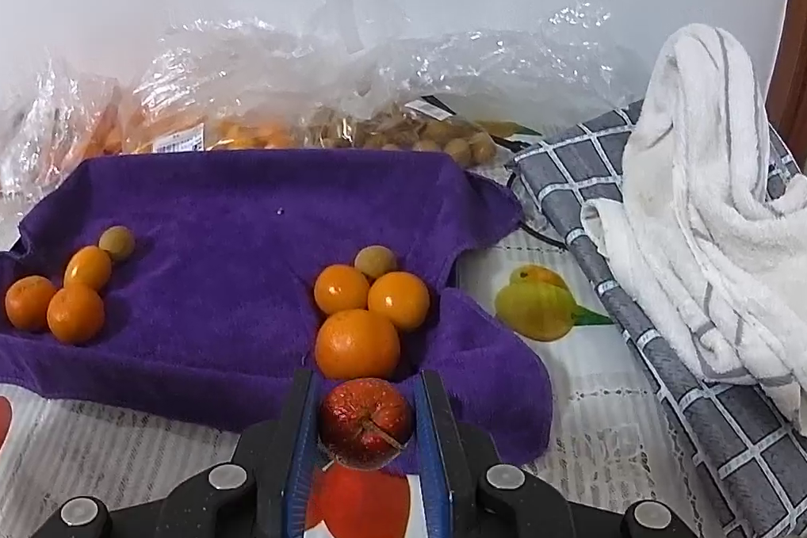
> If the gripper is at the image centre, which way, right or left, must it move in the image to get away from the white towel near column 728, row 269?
left
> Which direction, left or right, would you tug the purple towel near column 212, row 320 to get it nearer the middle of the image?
right
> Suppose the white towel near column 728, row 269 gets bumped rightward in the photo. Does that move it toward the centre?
no
